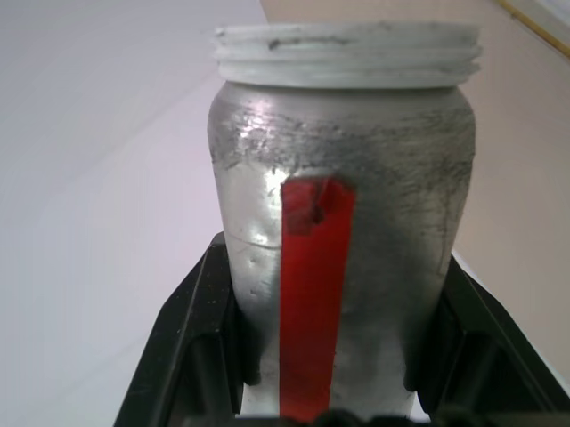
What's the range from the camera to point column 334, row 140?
5.2 cm.

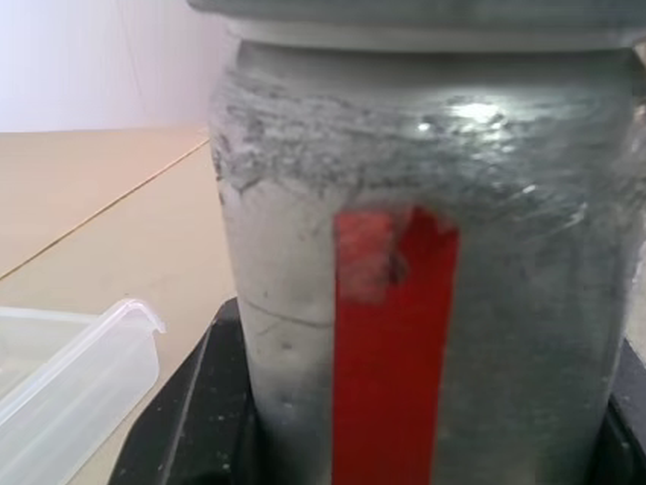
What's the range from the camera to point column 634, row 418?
6.1 cm.

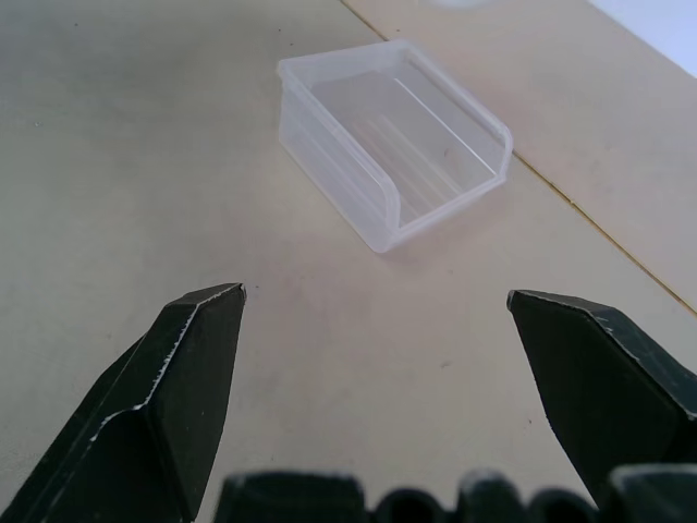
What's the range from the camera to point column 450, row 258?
23.1 cm.

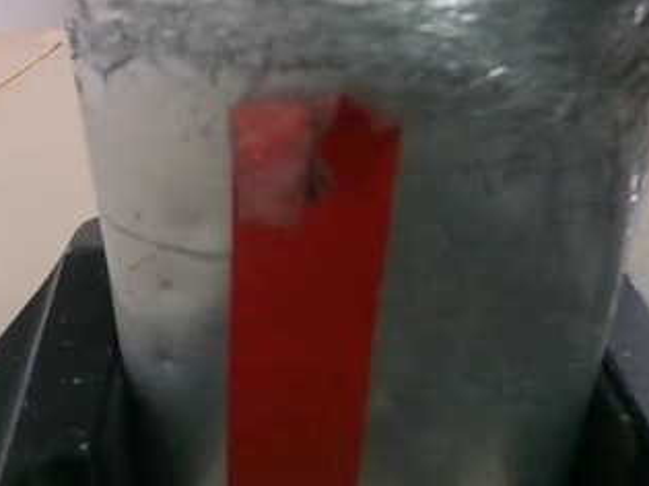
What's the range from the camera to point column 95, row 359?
6.5 cm.

